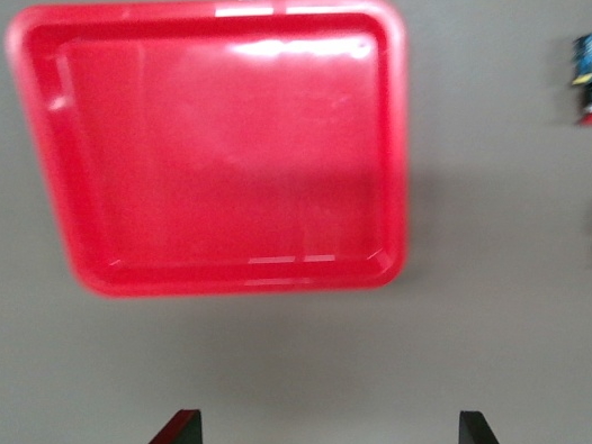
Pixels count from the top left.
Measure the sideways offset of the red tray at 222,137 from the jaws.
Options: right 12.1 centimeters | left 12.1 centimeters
left 12.1 centimeters
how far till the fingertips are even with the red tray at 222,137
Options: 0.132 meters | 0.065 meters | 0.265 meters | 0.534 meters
0.265 meters
